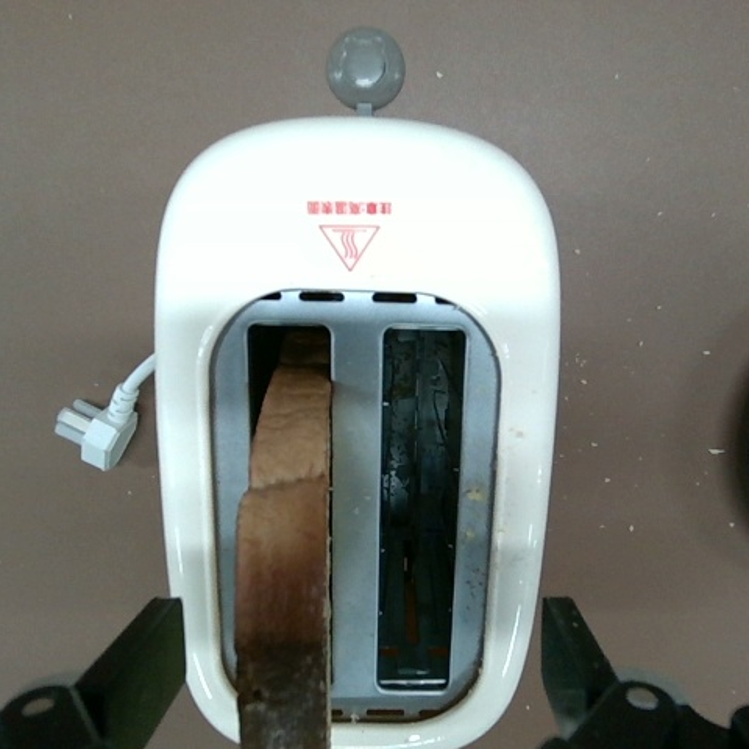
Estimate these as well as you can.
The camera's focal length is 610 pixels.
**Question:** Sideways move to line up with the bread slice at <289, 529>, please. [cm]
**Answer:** 1.4 cm to the left

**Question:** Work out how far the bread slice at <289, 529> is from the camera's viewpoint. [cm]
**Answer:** about 12.8 cm

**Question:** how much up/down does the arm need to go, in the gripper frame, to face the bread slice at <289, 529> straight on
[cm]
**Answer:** 3.4 cm up

